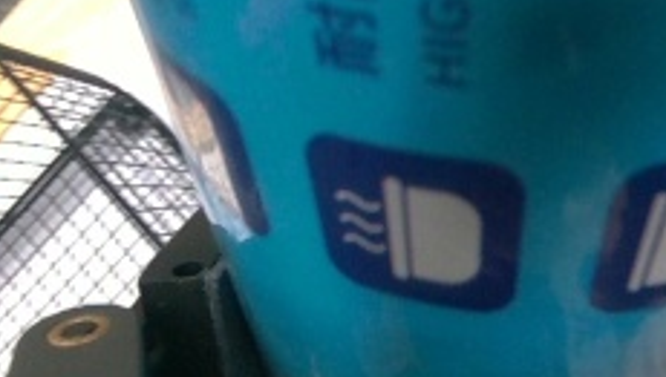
Point <249, 358> — depth, in meters? Reply in plain English.
=> The camera sees point <249, 358> at a depth of 0.086 metres.
Point <96, 251> — depth, in meters? Reply in plain English.
=> The camera sees point <96, 251> at a depth of 0.369 metres.
Point <131, 286> — depth, in meters? Reply in plain English.
=> The camera sees point <131, 286> at a depth of 0.360 metres.
